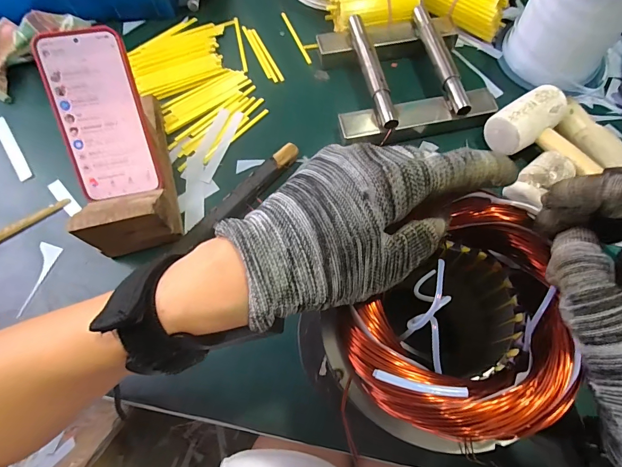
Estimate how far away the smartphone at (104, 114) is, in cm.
36.4
